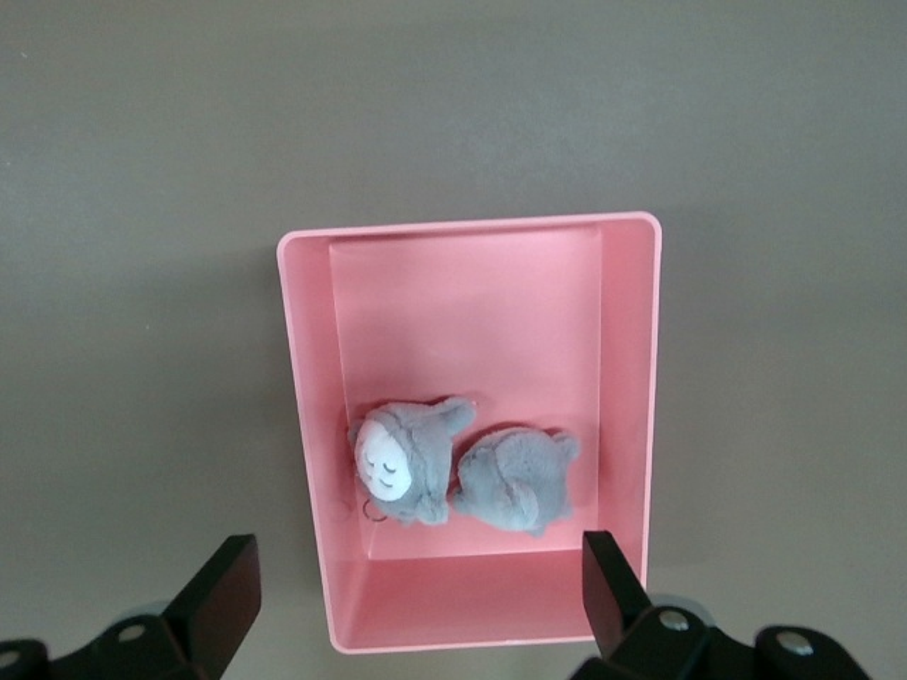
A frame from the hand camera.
Give the plush toy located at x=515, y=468's coordinates in the camera frame, in cm, with axes x right, y down, z forward.
Answer: 4.4, 9.5, 41.5
